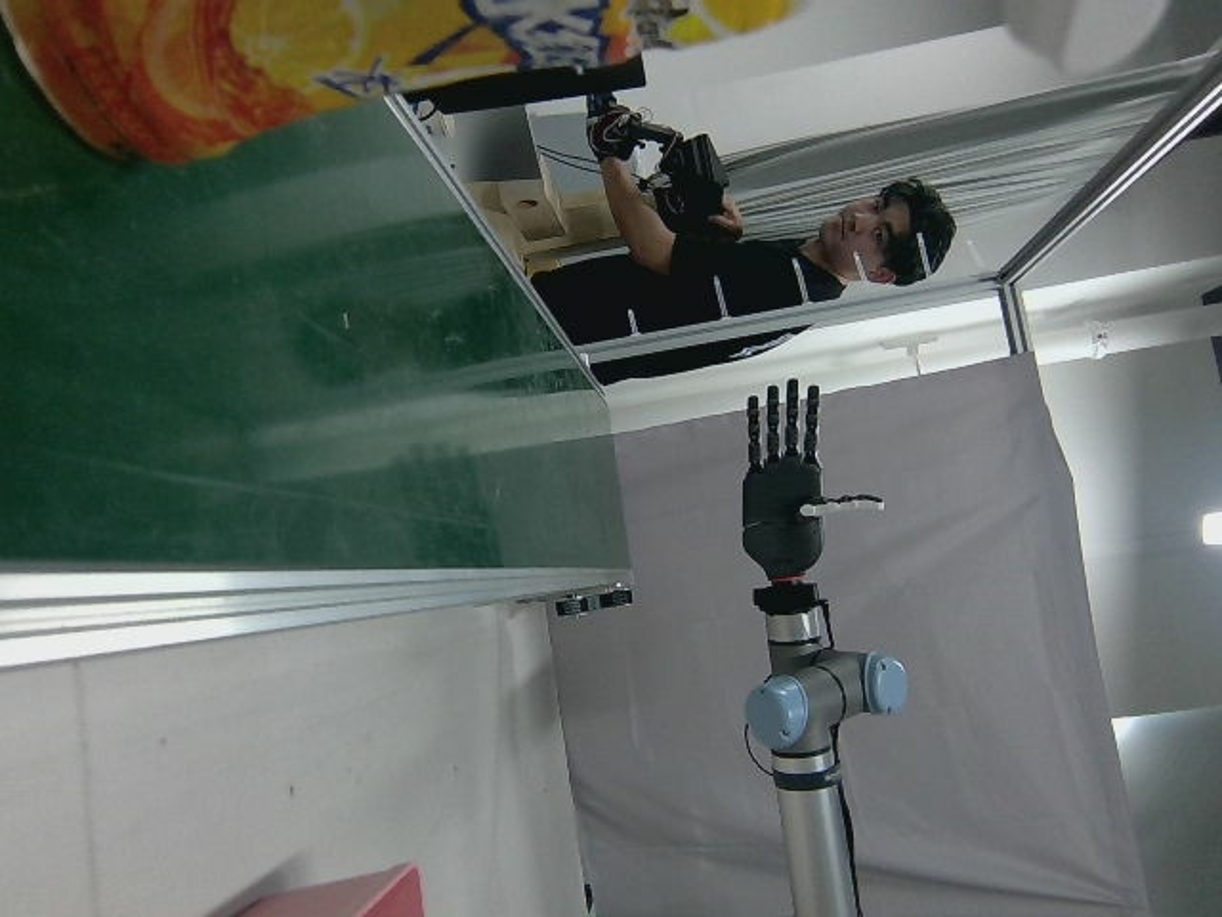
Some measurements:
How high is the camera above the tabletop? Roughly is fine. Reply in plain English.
The camera is at 14cm.
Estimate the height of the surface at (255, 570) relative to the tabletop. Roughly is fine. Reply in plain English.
It's 0cm up.
